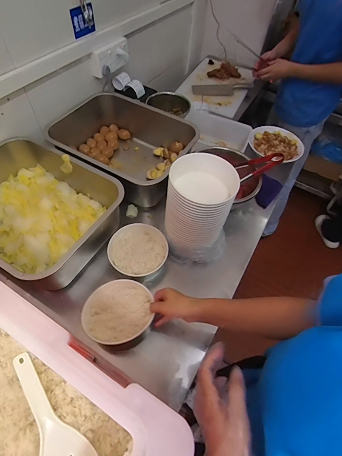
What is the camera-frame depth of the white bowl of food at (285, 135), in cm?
100.7
